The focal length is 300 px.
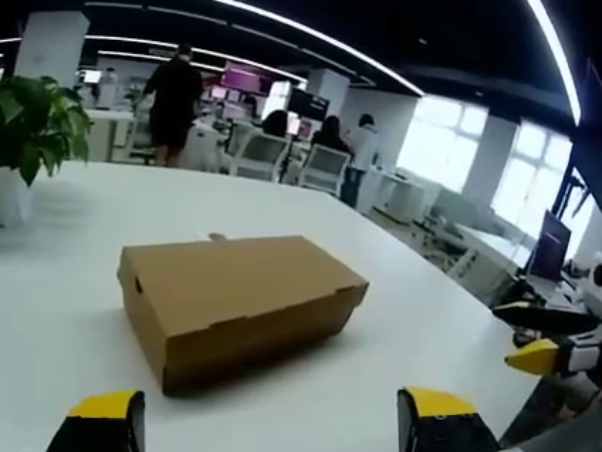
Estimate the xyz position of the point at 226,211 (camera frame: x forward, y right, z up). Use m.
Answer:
(0.796, -0.200, 0.042)

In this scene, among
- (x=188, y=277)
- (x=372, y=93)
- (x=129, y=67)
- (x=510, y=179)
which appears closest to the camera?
(x=188, y=277)

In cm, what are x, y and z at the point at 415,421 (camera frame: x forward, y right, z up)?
(8.1, 4.1, -6.4)

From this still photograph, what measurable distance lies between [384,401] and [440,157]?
591.1cm

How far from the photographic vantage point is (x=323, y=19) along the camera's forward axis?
4097 millimetres

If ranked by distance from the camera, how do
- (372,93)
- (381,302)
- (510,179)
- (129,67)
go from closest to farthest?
(381,302), (510,179), (129,67), (372,93)

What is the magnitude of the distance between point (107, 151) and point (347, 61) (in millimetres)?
5158

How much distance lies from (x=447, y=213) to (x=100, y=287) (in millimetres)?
5259

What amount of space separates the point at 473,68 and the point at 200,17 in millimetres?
4712

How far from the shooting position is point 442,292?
739 millimetres

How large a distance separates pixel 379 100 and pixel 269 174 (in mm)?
4936

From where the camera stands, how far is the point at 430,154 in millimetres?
5549

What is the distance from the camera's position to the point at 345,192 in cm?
408.9

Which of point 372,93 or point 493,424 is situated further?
point 372,93

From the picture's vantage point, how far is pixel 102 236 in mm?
473

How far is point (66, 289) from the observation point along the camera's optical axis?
0.32m

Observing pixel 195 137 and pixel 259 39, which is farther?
pixel 259 39

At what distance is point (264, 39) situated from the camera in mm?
5382

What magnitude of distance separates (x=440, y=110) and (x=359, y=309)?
613.8 cm

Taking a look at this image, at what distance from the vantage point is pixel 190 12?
4105mm

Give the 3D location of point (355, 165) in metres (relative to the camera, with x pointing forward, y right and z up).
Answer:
(4.104, 0.766, 0.849)

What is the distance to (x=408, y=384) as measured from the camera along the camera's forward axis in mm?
367

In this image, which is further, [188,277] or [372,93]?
[372,93]
